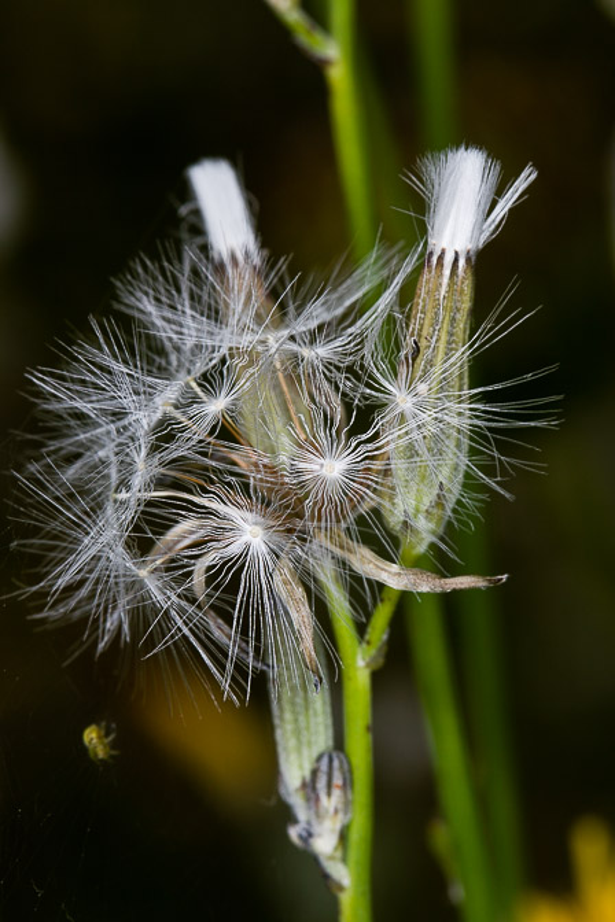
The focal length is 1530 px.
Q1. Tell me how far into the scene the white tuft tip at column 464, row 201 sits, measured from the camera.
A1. Roughly 2.1 inches

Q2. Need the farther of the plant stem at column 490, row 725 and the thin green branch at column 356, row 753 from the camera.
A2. The plant stem

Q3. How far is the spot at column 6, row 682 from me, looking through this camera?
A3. Roughly 2.2 inches

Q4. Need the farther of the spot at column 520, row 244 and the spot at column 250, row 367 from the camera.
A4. The spot at column 520, row 244

